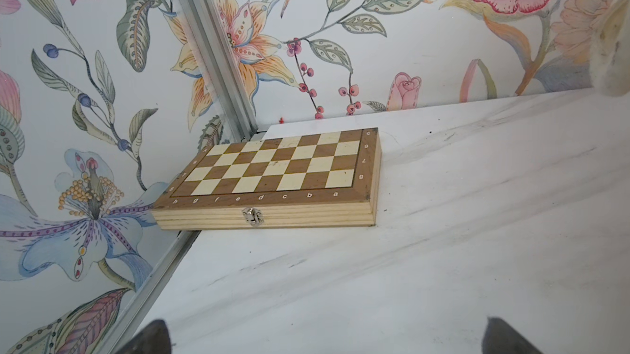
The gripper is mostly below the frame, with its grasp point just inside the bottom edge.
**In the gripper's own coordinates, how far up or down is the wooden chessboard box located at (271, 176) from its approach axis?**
down: 3.1 inches

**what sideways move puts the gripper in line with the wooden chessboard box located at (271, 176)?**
left: 2.4 inches

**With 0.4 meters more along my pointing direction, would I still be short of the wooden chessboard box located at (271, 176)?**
no

